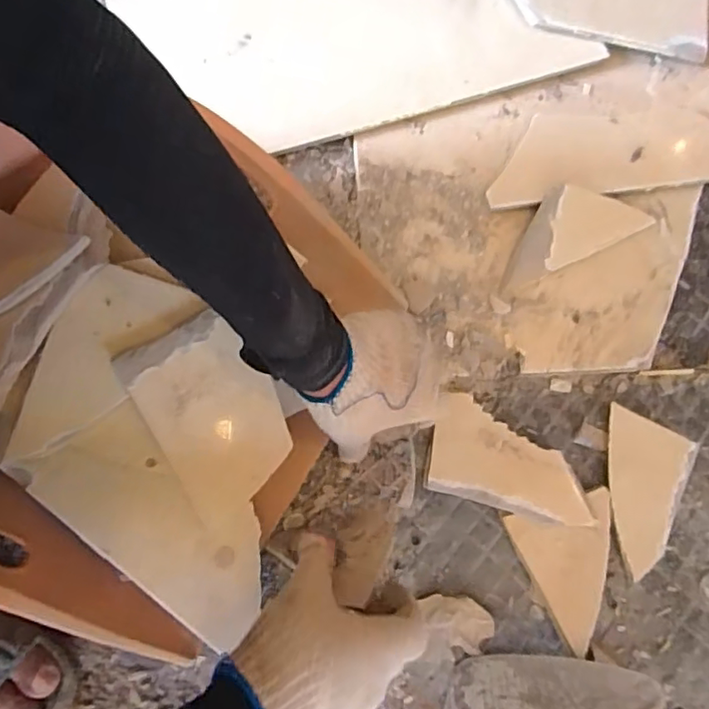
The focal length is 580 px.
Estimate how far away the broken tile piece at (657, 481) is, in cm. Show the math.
Edges: (678, 433), (630, 578)
Real size ≈ 13.7 cm
Size in pixels = √((678 − 630)² + (578 − 433)²) = 153 px
Distance from the camera = focal length × real size / size in pixels = 580 × 13.7 / 153 = 51.9 cm
